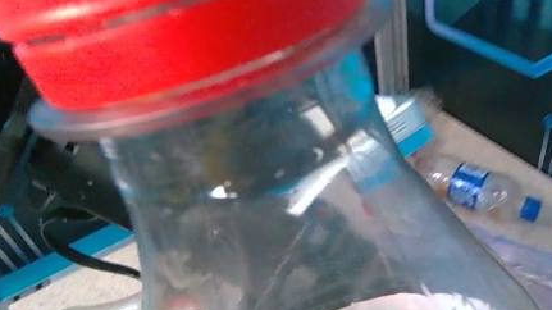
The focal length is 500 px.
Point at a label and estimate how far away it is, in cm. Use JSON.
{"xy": [466, 182], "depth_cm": 64.9}
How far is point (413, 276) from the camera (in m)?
0.066
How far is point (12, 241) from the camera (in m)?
0.684
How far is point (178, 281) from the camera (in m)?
0.066
